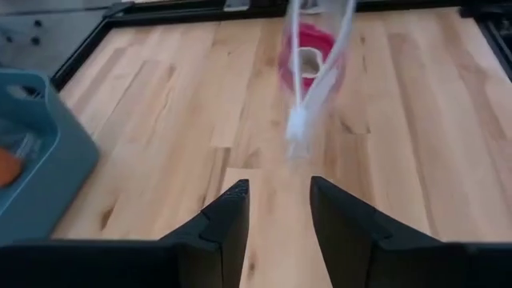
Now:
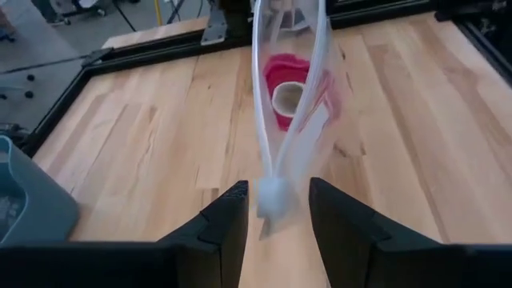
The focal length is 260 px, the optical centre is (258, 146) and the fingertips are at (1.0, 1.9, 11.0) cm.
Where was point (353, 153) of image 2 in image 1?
[358, 130]
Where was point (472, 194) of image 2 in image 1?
[461, 184]
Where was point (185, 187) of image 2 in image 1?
[199, 144]
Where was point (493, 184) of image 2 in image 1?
[482, 177]
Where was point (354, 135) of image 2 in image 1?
[362, 116]
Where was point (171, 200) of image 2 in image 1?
[186, 154]
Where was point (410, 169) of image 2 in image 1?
[409, 152]
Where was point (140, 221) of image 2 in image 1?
[155, 170]
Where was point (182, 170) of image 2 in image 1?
[198, 128]
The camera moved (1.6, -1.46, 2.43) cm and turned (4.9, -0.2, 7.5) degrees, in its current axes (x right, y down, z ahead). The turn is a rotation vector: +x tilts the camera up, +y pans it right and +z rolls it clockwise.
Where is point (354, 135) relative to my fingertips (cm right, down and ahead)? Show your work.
Same point in image 1: (362, 116)
Lens distortion: small
With the camera's turn undone = (362, 116) rotated by (-4.9, 0.2, -7.5) degrees = (359, 125)
Parallax in y = 125 − 135 = -10 px
Pixels from centre = 125 − 146 = -21 px
Depth = (focal length × move down − pixels from centre × move ahead) / parallax = (260 × (-1.46) − (-21) × 2.43) / (-10) = (-379.6 − (-51.03)) / (-10) = -328.57 / (-10) = 32.9 cm
Right of the camera ≈ 12.3 cm
Down from the camera ≈ -1.4 cm
From the fingertips = (right, down, depth) − fingertips = (12.3, -1.4, 32.9) − (1.0, 1.9, 11.0) = (11.3, -3.3, 21.9) cm
If I closed now, would that point be between the fingertips? no
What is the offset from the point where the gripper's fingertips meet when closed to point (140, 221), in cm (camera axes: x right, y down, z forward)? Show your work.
Same point in image 1: (155, 170)
Lens distortion: small
With the camera's turn undone = (155, 170) rotated by (-4.9, 0.2, -7.5) degrees = (160, 206)
Parallax in x = 160 − 140 = 20 px
Pixels from centre = 160 − 258 = -98 px
Depth = (focal length × move right − pixels from centre × move ahead) / parallax = (260 × 1.6 − (-98) × 2.43) / 20 = (416 − (-238.14)) / 20 = 654.14 / 20 = 32.7 cm
Right of the camera = (x − centre x) × depth / focal length = (140 − 258) × 32.7 / 260 = -14.8 cm
Down from the camera = (y − centre y) × depth / focal length = (221 − 146) × 32.7 / 260 = 9.4 cm
From the fingertips = (right, down, depth) − fingertips = (-14.8, 9.4, 32.7) − (1.0, 1.9, 11.0) = (-15.8, 7.5, 21.7) cm
If I closed now, would that point be between the fingertips? no
